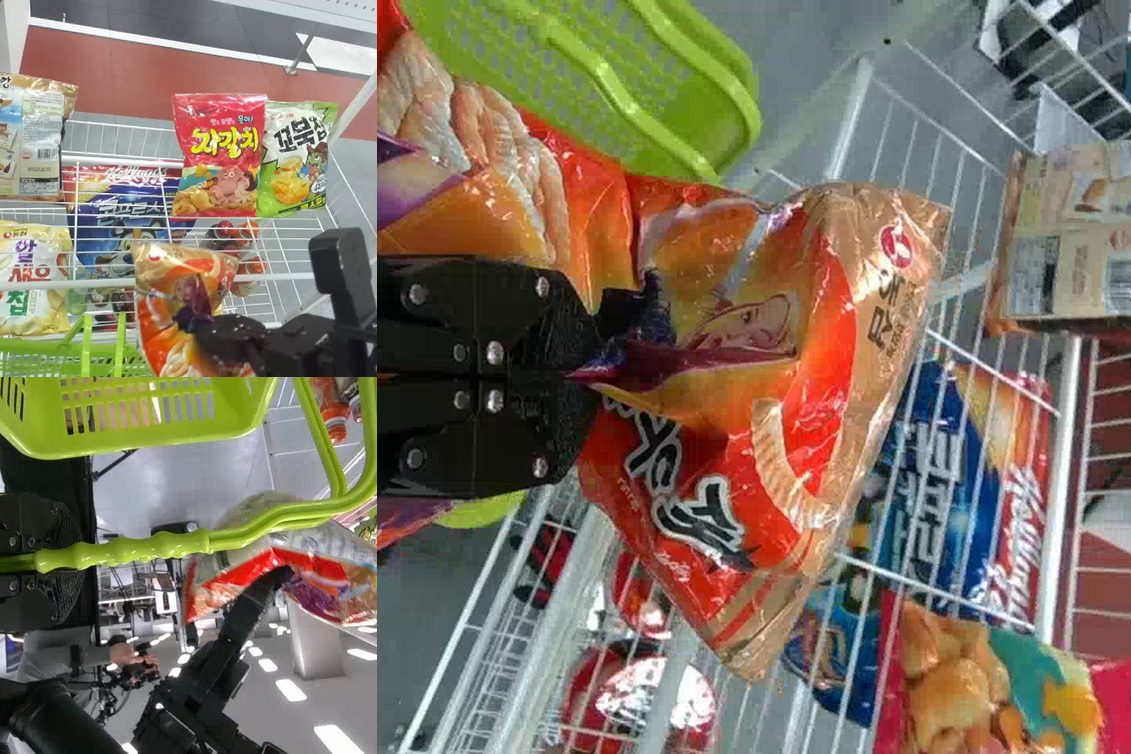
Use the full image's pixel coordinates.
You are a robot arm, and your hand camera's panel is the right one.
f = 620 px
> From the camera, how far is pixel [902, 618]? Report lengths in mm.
Around 353 millimeters.
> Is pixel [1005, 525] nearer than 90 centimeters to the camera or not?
Yes.
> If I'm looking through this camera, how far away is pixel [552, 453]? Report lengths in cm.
Around 15.5 centimeters.
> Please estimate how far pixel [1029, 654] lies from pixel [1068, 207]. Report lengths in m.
Around 0.298 meters.
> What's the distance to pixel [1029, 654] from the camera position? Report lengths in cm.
Around 30.1 centimeters.
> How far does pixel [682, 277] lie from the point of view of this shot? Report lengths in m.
Around 0.194 meters.
